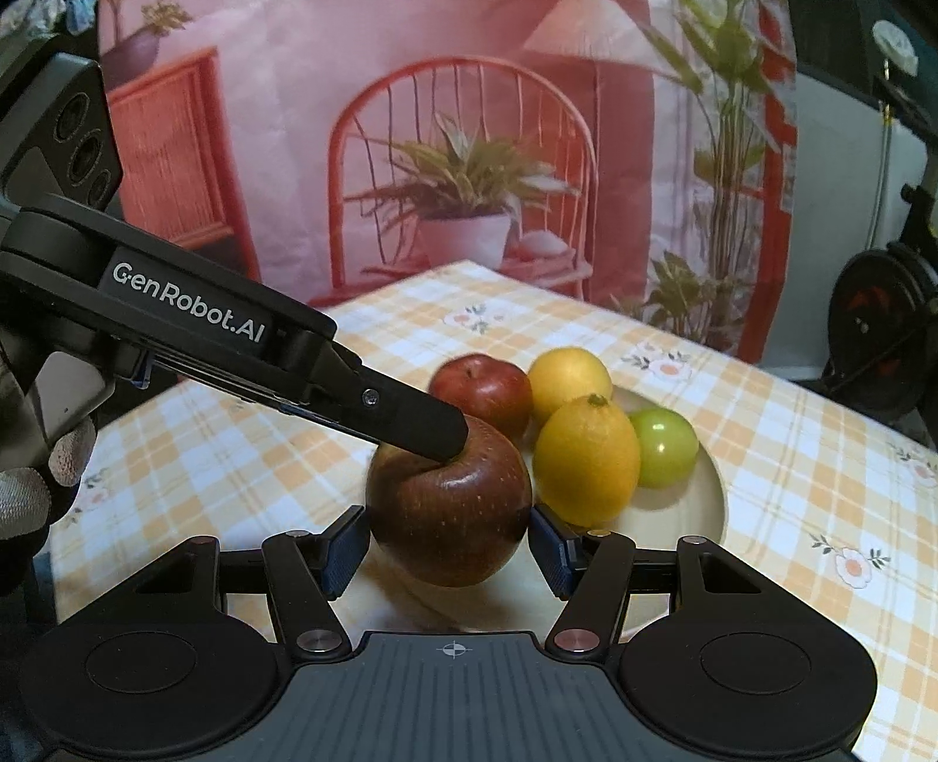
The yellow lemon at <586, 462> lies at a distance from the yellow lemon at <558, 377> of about 2.9 inches.
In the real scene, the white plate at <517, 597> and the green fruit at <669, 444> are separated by 4.4 inches, point to point.
